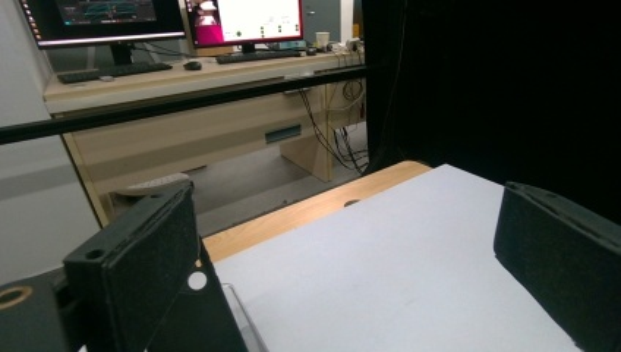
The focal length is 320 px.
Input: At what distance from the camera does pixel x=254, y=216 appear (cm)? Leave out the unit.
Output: 170.0
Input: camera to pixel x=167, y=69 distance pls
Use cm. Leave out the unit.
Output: 146.6
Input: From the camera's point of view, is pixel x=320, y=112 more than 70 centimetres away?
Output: yes
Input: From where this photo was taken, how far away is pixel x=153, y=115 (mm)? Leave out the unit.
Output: 1009
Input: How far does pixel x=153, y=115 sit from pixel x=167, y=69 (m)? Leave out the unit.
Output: 0.569
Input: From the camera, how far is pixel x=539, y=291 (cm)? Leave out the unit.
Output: 7.9
